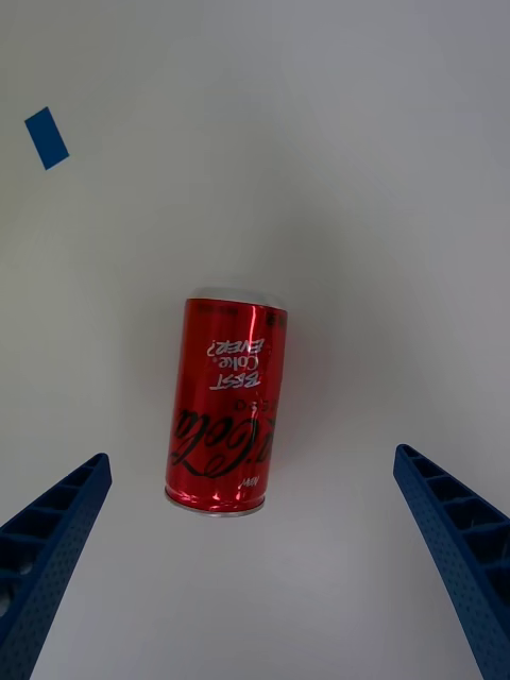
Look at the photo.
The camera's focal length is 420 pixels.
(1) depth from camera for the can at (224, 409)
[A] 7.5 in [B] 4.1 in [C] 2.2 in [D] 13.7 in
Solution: [A] 7.5 in
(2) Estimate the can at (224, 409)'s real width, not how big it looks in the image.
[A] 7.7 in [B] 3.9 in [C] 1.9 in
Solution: [C] 1.9 in
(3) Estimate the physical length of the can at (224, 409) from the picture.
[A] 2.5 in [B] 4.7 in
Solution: [B] 4.7 in
